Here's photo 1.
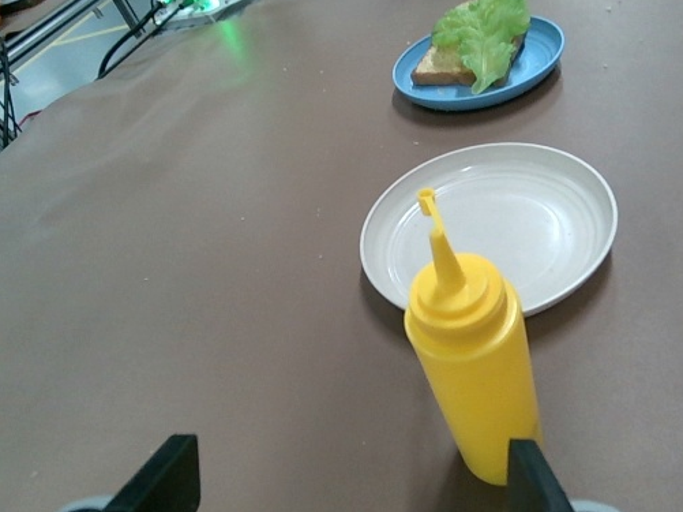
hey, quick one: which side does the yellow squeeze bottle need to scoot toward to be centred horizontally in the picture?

left

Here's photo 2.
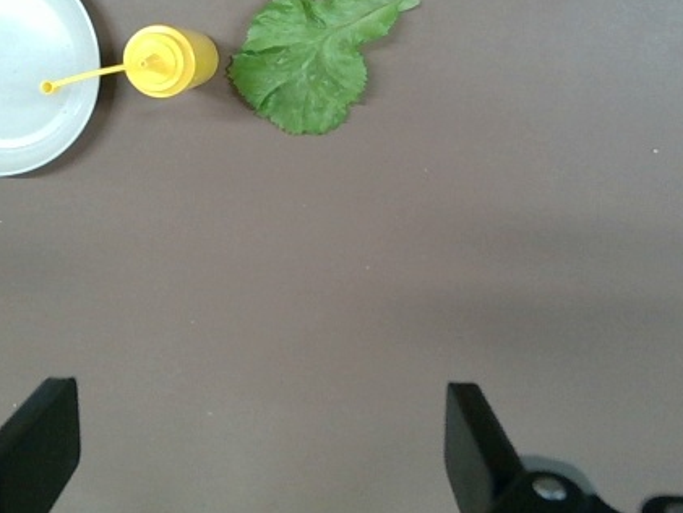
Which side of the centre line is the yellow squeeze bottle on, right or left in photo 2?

left

